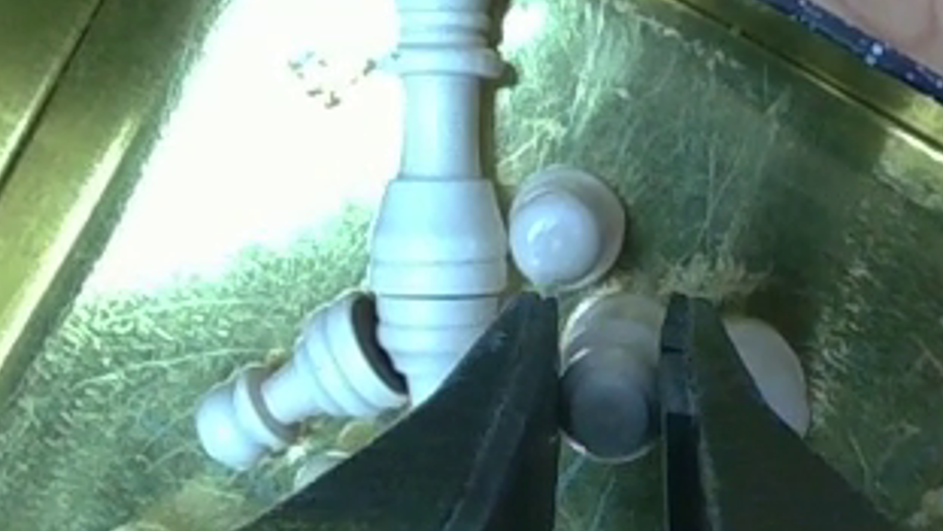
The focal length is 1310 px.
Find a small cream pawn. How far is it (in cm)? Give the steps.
Position in the image: (568, 213)
Edge pixels: (507, 229), (623, 229)
Size in pixels = 623 - 507 = 116 px
Real size ≈ 1.4 cm
Distance from the camera = focal length * real size / size in pixels = 1310 * 1.4 / 116 = 15.8 cm
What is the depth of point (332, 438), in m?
0.179
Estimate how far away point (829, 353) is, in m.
0.182
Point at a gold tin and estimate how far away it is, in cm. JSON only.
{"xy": [68, 198], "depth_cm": 18.0}
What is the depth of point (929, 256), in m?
0.183
